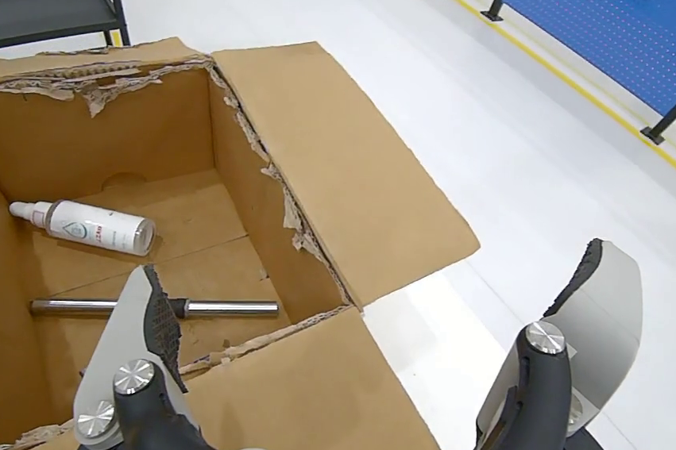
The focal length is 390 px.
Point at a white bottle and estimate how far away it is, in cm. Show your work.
Location: (67, 219)
Edge pixels: (9, 207), (153, 239)
Size in pixels = √((153 − 9)² + (239 − 207)²) = 148 px
True size ≈ 15.3 cm
Depth = focal length × true size ÷ size in pixels = 390 × 15.3 ÷ 148 = 40.3 cm
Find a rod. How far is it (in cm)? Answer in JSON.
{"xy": [187, 309], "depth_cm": 39.3}
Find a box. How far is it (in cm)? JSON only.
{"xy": [275, 184], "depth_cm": 32.2}
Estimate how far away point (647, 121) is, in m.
2.22
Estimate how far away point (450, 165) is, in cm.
161.2
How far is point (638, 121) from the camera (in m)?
2.25
